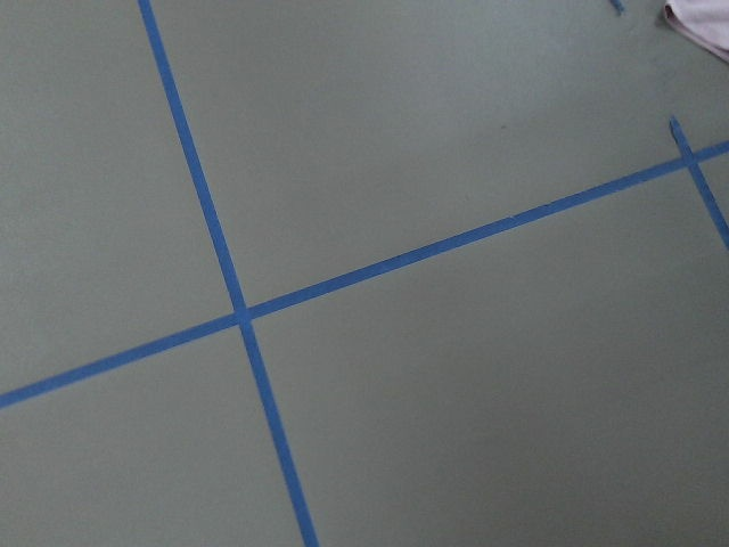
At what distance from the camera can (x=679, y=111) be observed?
46.7 centimetres

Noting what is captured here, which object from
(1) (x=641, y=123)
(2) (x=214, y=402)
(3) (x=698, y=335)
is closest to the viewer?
(2) (x=214, y=402)

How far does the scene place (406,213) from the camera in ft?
1.442

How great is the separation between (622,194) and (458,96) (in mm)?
163

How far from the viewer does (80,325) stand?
0.412 m

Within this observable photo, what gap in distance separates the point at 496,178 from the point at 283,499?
0.308m

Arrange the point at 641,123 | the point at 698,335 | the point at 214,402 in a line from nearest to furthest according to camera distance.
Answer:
1. the point at 214,402
2. the point at 698,335
3. the point at 641,123

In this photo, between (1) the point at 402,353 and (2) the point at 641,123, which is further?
(2) the point at 641,123

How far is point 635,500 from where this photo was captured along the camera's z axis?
40.8 cm

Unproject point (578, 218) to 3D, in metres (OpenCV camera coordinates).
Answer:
(0.179, -0.049, 0.445)

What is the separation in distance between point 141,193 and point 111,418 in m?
0.179

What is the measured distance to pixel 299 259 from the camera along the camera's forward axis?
42.9cm

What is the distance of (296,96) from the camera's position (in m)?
0.453

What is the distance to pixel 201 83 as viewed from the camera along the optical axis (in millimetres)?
451

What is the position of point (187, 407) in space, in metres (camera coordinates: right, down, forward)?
(-0.136, 0.100, 0.405)

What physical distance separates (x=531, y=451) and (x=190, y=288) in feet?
0.970

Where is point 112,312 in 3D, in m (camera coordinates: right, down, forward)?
(-0.198, 0.028, 0.415)

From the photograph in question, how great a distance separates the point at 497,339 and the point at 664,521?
18.8cm

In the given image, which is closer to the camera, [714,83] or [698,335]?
[698,335]

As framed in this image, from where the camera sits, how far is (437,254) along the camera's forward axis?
43.5 cm

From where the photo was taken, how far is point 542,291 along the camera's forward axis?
433mm

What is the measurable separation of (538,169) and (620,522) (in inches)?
11.34
